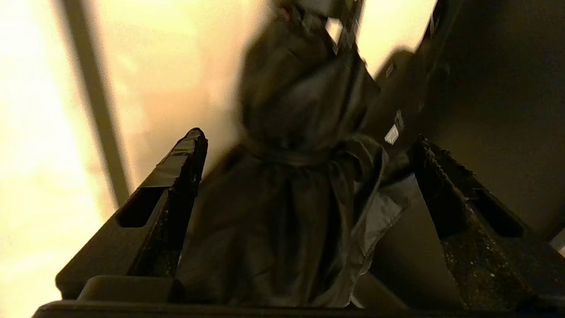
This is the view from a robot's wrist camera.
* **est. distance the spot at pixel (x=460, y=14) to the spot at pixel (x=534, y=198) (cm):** 22
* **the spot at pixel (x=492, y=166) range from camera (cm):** 34
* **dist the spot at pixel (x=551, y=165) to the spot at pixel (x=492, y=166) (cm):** 5
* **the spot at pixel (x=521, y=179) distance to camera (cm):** 32
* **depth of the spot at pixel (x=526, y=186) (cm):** 32
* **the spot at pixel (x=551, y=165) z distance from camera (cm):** 30
